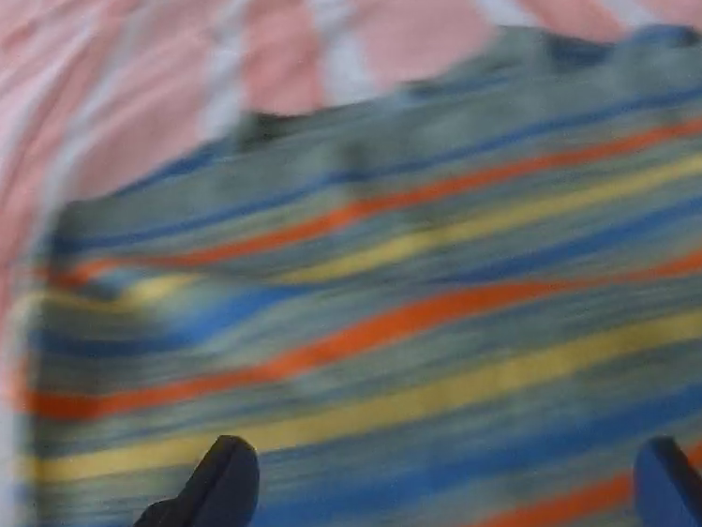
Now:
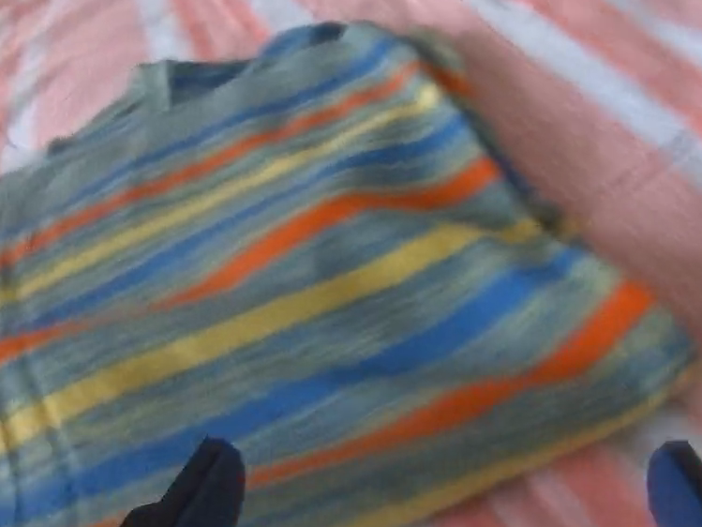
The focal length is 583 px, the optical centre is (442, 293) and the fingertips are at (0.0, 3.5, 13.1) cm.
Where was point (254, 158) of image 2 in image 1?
[671, 147]
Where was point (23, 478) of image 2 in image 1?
[500, 431]
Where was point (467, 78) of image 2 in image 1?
out of view
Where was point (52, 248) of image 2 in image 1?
[470, 196]
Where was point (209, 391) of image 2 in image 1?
[699, 362]
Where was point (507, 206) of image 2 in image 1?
out of view
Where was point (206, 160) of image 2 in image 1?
[624, 139]
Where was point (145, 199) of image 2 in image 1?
[573, 165]
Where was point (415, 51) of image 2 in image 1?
out of view
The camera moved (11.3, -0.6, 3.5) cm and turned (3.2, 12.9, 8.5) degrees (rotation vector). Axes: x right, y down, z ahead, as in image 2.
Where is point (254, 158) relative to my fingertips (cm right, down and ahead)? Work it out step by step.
In image 1: (671, 147)
Lens distortion: too large to triangulate
Depth by eye ≈ 22.5 cm
Right of the camera ≈ -7.7 cm
Down from the camera ≈ -5.5 cm
Offset = (right, down, depth) − fingertips = (-7.7, -5.5, 22.5) − (0.0, 3.5, 13.1) = (-7.7, -9.0, 9.4) cm
Between the fingers? no
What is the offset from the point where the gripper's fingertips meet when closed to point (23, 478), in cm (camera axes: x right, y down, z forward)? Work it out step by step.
In image 1: (500, 431)
Lens distortion: too large to triangulate
Depth by eye ≈ 13.4 cm
Right of the camera ≈ -12.5 cm
Down from the camera ≈ 5.5 cm
Offset = (right, down, depth) − fingertips = (-12.5, 5.5, 13.4) − (0.0, 3.5, 13.1) = (-12.5, 2.0, 0.3) cm
Between the fingers? no
